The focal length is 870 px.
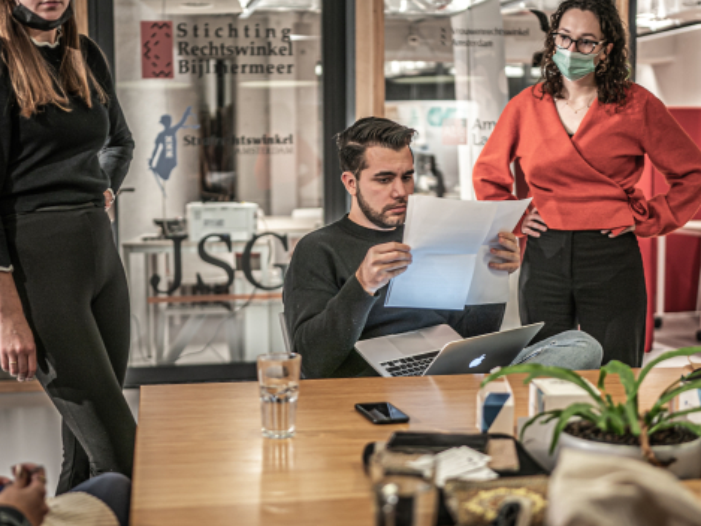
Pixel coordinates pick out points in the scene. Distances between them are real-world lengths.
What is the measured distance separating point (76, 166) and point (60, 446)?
1899mm

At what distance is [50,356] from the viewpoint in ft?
6.32

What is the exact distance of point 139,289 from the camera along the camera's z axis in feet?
15.0

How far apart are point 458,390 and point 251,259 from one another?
10.1ft

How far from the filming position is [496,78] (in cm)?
478

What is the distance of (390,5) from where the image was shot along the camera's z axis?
15.2 ft

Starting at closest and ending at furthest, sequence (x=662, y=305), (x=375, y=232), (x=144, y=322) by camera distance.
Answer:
1. (x=375, y=232)
2. (x=144, y=322)
3. (x=662, y=305)

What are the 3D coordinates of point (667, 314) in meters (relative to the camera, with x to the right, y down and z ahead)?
(2.63, 0.43, 7.41)

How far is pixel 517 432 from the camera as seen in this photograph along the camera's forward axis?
4.64 ft

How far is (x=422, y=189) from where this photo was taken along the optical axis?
15.9ft

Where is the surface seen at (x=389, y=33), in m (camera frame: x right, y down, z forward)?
(0.20, -1.21, 4.63)

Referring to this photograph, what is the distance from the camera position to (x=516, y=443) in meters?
1.28

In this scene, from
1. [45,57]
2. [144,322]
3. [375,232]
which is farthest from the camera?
[144,322]

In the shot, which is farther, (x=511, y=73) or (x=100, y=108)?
(x=511, y=73)

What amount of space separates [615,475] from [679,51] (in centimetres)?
900

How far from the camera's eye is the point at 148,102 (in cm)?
446

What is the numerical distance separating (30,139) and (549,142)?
5.26 feet

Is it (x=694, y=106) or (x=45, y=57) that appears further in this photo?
(x=694, y=106)

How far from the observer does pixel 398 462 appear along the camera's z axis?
93 cm

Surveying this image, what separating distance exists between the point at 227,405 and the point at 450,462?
55 cm

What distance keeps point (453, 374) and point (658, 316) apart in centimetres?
519

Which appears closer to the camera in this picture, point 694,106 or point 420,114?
point 420,114

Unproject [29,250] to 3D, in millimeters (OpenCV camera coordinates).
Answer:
(-719, -29, 1911)
